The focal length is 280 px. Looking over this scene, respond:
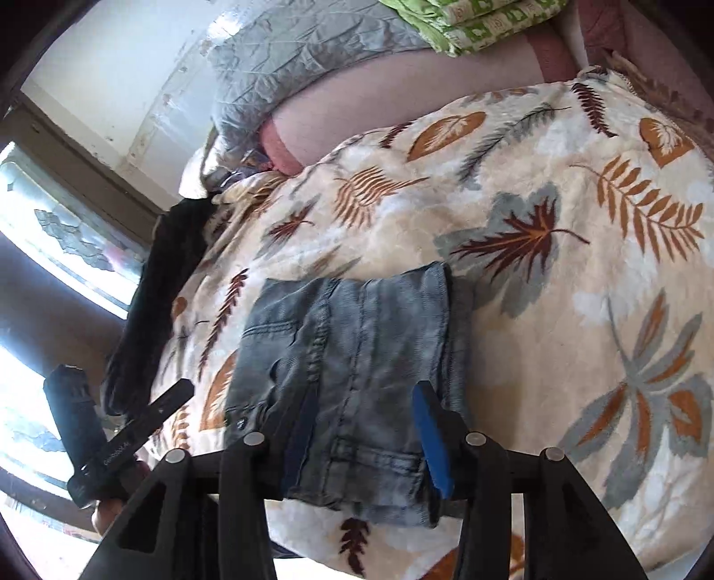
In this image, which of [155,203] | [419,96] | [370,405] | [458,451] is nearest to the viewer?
[458,451]

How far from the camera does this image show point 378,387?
0.19 metres

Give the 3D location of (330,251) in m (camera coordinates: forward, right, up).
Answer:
(0.360, -0.041, 0.084)

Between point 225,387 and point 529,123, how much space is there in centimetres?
57.1

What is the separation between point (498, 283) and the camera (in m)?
0.21

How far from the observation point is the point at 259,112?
1.693ft

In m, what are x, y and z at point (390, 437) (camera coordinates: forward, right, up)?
(0.164, 0.019, -0.079)

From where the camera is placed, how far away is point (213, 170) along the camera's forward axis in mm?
655

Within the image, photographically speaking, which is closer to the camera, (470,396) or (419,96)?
(470,396)

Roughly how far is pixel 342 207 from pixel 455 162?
0.18 meters

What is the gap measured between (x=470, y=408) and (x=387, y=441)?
66 millimetres

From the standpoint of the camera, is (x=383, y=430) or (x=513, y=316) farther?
(x=513, y=316)

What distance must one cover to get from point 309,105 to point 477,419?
0.67m

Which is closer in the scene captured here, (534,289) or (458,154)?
(534,289)

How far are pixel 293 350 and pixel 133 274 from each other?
1261 millimetres

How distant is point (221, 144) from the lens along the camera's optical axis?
23.94 inches

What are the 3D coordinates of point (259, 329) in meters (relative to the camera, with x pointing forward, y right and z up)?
(0.271, -0.106, -0.015)

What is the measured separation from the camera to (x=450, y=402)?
0.16 metres

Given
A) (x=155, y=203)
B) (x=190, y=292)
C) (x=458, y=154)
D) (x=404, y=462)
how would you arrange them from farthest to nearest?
(x=155, y=203), (x=190, y=292), (x=458, y=154), (x=404, y=462)

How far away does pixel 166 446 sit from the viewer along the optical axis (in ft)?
1.26

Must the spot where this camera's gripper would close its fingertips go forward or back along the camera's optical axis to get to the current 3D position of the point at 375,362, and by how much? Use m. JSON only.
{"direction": "forward", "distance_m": 0.066}

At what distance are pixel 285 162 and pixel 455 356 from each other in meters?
0.67

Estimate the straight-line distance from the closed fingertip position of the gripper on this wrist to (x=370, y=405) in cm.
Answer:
5.8

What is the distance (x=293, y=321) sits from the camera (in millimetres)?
252

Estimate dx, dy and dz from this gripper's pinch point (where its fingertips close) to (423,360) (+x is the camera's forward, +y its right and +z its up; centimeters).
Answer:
(5.2, 4.1, 0.5)

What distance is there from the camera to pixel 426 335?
0.620ft

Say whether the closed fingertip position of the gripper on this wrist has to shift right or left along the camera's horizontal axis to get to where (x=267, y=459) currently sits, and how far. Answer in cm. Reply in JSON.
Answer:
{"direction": "left", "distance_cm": 2.9}
